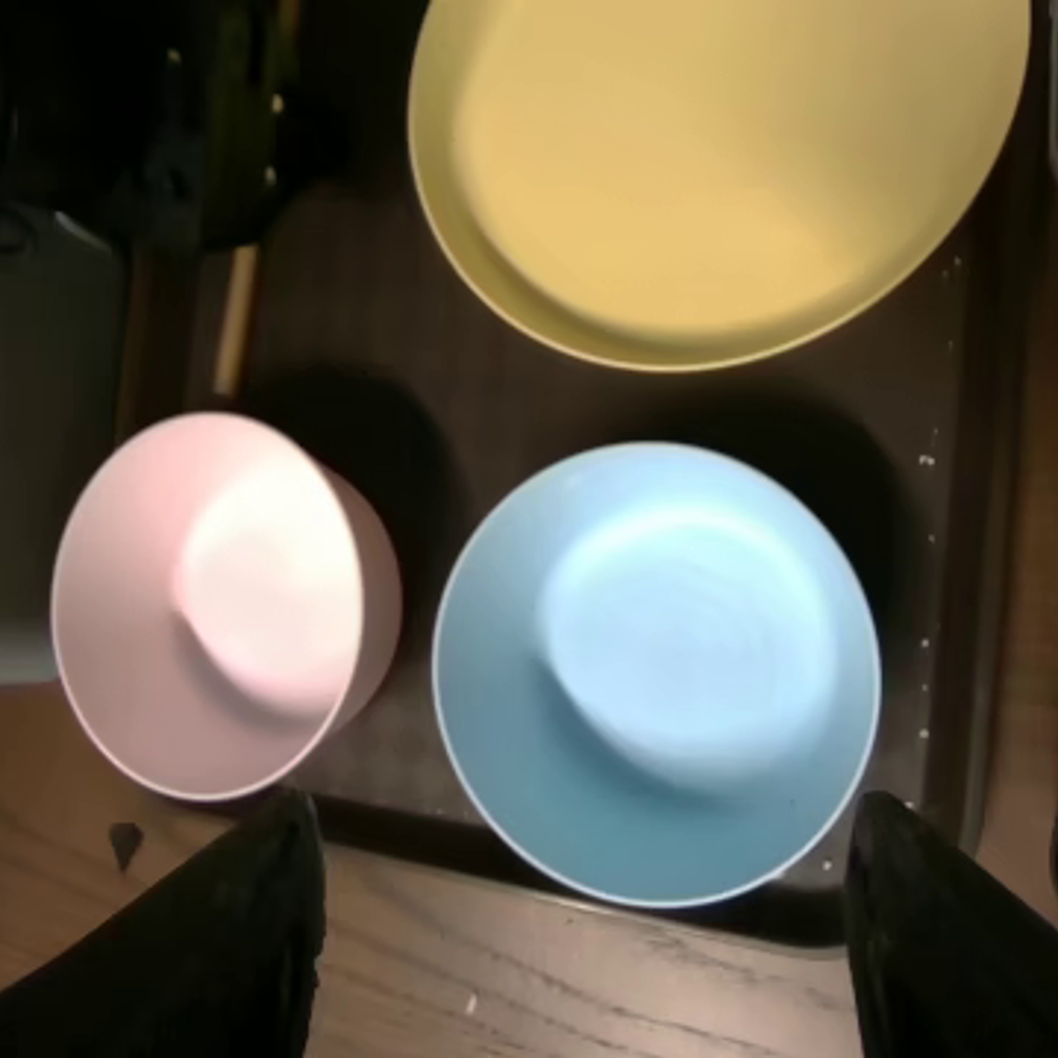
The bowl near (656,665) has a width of 12 centimetres.
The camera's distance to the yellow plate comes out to 30 centimetres.
